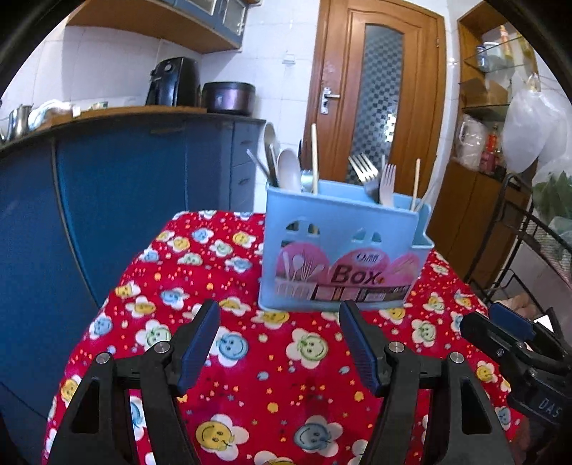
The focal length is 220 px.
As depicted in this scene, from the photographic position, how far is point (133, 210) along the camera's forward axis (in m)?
0.503

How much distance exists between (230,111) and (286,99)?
1.316 ft

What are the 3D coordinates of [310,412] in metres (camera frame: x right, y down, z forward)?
(0.024, 0.136, 0.141)

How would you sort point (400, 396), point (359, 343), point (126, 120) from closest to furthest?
point (400, 396) < point (359, 343) < point (126, 120)

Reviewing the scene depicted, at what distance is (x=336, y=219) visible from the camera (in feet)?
0.608

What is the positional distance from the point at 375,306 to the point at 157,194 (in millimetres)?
645

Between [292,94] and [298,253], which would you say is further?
[292,94]

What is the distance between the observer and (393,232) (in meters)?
0.190

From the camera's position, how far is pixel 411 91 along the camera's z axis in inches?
37.13

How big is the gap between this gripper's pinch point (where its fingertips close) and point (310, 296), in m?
0.106

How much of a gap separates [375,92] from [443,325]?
1.367 metres

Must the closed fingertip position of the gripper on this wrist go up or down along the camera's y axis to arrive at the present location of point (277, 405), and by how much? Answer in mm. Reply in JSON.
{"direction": "down", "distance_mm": 96}

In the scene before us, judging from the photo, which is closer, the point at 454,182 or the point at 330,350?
the point at 330,350

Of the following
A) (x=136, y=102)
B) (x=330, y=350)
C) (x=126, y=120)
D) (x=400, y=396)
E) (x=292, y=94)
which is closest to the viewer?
(x=400, y=396)

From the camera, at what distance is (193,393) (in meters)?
0.141

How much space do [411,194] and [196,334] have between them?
5.006 feet

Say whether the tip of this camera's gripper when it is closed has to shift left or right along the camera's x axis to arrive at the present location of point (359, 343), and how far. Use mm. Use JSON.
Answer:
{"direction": "right", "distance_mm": 34}

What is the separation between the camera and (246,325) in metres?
0.206

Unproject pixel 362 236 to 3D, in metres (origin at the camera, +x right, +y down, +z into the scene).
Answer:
(0.074, -0.008, 0.194)

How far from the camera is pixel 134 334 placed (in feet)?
0.571

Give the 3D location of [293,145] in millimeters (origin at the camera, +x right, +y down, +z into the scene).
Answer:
(77, -643, 1316)

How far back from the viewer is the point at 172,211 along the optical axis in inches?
27.14

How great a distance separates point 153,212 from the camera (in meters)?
0.592

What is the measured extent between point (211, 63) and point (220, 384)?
1747 millimetres

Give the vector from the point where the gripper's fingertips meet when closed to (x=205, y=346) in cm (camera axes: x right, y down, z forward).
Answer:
(-3.4, 1.0, -4.4)

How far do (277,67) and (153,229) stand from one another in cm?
122.9

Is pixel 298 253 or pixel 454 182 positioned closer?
pixel 298 253
